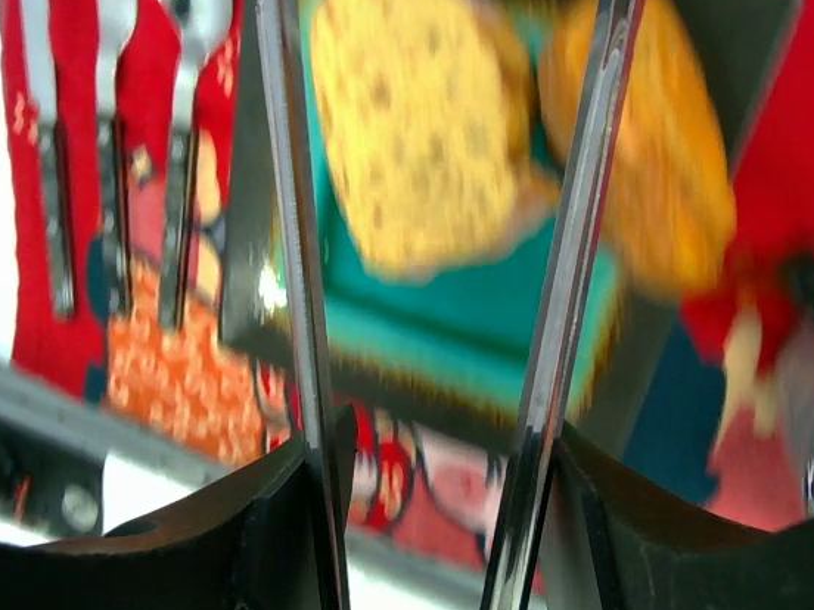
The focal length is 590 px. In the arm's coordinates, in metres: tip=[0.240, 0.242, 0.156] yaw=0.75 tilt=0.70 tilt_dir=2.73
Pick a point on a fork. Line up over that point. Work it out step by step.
Fork: pixel (112, 37)
Going straight down, the gripper lands at: (535, 322)
Gap right in the image ≈ -0.209 m
Gap up in the image ≈ 0.134 m
Image right, in the arm's axes = (cos(yaw), sin(yaw)) = (cos(0.75), sin(0.75)) = (0.732, 0.682)
Image up, in the arm's axes = (-sin(yaw), cos(yaw)) = (-0.682, 0.732)
Move = gap right × image right + gap up × image up = -0.209 × (0.732, 0.682) + 0.134 × (-0.682, 0.732) = (-0.244, -0.044) m
Goal = tip + move = (0.240, 0.242) + (-0.244, -0.044) = (-0.004, 0.198) m
Length of the move = √((-0.244)² + (-0.044)²) = 0.248 m
Lined up already (within 0.02 m)? 0.248 ≥ 0.02, so no
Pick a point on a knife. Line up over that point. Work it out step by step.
Knife: pixel (47, 128)
Going straight down, the gripper lands at: (535, 322)
Gap right in the image ≈ -0.266 m
Gap up in the image ≈ 0.095 m
Image right, in the arm's axes = (cos(yaw), sin(yaw)) = (cos(0.75), sin(0.75)) = (0.732, 0.682)
Image up, in the arm's axes = (-sin(yaw), cos(yaw)) = (-0.682, 0.732)
Move = gap right × image right + gap up × image up = -0.266 × (0.732, 0.682) + 0.095 × (-0.682, 0.732) = (-0.260, -0.112) m
Goal = tip + move = (0.240, 0.242) + (-0.260, -0.112) = (-0.020, 0.130) m
Length of the move = √((-0.260)² + (-0.112)²) = 0.283 m
Lined up already (within 0.02 m)? 0.283 ≥ 0.02, so no
